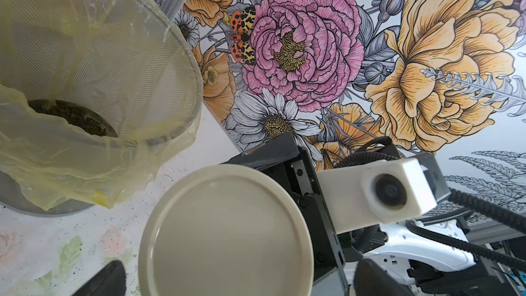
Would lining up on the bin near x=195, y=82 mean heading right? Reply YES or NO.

NO.

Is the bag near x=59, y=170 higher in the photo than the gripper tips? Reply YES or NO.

YES.

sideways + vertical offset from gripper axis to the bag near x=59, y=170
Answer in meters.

It's 0.156 m to the left and 0.024 m down in the gripper's frame.

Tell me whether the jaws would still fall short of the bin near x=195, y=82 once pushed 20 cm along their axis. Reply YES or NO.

YES.

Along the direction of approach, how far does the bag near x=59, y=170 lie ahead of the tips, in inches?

4.2 in or so.

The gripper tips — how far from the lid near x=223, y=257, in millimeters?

About 16 mm straight-line.

